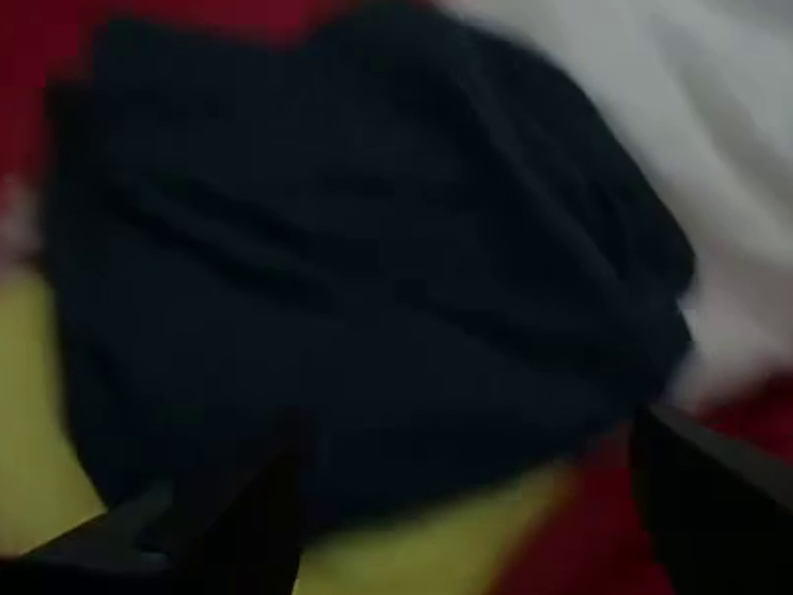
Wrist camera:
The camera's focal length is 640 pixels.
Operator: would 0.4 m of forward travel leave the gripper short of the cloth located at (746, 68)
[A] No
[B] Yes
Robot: [A] No
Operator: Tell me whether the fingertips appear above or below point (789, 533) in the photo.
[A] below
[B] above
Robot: [B] above
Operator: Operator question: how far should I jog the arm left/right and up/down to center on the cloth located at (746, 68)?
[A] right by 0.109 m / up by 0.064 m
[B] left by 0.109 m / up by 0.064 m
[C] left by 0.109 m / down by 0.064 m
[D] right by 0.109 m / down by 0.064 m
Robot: [A] right by 0.109 m / up by 0.064 m
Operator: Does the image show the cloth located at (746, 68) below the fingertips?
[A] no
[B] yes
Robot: [A] no
